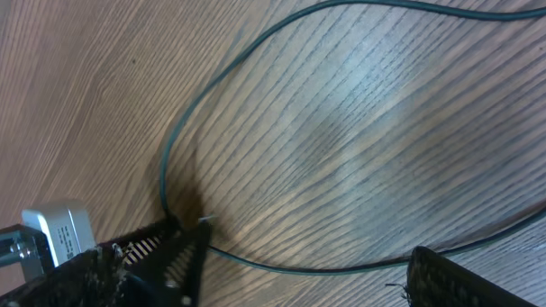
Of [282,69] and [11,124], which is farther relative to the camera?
[11,124]

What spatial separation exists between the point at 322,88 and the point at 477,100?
0.10 meters

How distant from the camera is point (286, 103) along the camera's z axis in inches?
8.88

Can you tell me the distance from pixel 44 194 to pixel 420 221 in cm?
43.8

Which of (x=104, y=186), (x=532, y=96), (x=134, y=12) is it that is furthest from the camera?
(x=104, y=186)

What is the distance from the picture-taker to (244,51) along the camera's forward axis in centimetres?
23.1

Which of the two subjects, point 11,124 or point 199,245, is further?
point 11,124

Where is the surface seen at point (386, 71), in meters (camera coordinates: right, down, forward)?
(0.075, -0.055, 0.195)

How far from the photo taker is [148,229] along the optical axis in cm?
25.4

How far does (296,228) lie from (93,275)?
18.0 centimetres

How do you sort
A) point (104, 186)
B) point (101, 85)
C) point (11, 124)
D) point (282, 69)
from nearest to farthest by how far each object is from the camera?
point (282, 69) → point (101, 85) → point (104, 186) → point (11, 124)

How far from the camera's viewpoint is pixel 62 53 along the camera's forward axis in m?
0.31

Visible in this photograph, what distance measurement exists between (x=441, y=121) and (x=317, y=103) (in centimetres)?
8.2

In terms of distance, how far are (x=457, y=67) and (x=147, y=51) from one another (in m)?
0.25

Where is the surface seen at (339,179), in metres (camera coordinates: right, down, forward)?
(0.050, 0.020, 0.221)

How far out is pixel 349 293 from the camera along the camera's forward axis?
9.29 inches

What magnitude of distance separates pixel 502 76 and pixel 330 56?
4.05 inches

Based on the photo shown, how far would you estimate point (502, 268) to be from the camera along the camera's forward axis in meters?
0.19

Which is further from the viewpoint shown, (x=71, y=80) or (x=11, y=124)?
(x=11, y=124)

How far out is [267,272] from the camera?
263 mm

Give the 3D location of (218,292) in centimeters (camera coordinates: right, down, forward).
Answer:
(-5.5, 13.9, 29.0)

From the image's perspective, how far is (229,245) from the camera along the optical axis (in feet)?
0.90

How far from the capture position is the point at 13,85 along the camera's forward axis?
1.176 feet
